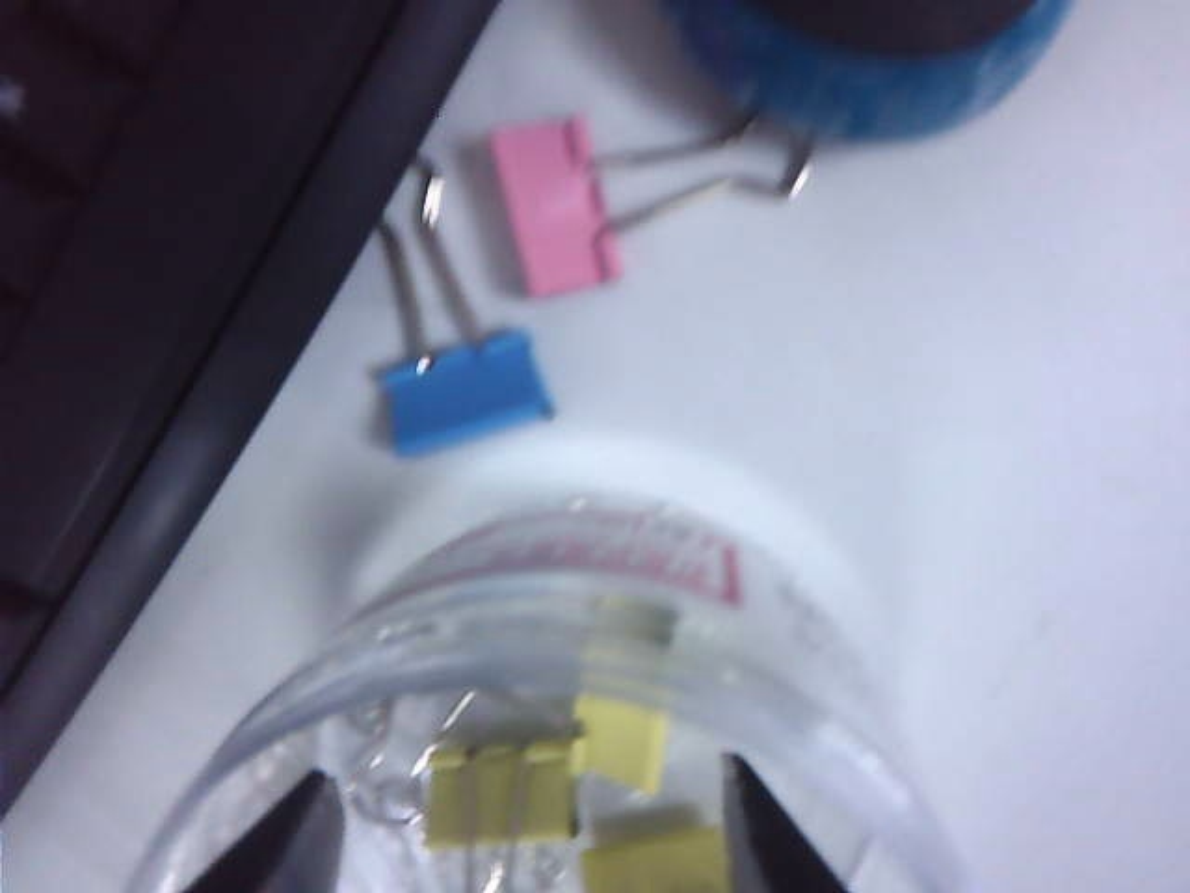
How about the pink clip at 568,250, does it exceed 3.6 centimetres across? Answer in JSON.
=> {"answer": false}
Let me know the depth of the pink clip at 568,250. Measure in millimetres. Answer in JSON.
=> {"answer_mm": 128}
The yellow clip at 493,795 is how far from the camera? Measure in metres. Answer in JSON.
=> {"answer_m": 0.14}
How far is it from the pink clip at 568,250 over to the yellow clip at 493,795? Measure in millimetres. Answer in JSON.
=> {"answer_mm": 90}
